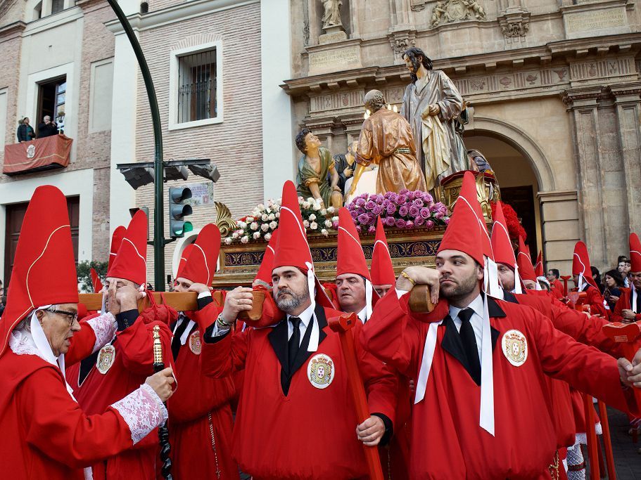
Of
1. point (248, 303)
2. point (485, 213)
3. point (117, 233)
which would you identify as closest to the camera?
point (248, 303)

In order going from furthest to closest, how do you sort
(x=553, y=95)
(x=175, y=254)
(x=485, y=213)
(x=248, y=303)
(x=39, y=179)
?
(x=39, y=179) > (x=175, y=254) > (x=553, y=95) > (x=485, y=213) > (x=248, y=303)

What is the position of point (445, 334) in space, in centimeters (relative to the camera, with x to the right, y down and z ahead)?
(56, 42, 236)

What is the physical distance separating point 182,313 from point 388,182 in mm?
4235

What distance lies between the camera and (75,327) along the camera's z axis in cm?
237

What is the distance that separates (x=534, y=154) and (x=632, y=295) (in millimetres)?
7578

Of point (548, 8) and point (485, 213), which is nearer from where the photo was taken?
point (485, 213)

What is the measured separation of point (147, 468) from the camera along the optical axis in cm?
299

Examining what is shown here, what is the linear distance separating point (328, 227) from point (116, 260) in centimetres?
375

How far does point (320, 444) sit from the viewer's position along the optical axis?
2500 mm

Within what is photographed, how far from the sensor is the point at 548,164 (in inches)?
528

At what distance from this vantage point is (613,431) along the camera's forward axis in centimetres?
602

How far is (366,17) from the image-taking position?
15.2 meters

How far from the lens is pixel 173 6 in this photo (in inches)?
667

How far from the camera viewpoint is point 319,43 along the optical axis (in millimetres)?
15243

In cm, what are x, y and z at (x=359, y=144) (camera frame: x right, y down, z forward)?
(56, -138, 758)

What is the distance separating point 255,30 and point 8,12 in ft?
38.9

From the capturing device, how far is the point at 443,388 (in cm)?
227

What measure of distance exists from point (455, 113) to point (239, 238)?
3.77m

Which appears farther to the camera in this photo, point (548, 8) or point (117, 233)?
point (548, 8)

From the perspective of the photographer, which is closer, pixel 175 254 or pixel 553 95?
pixel 553 95

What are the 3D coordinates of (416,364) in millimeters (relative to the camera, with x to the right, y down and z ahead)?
(441, 574, 2415)

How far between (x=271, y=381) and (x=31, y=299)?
1.19 meters
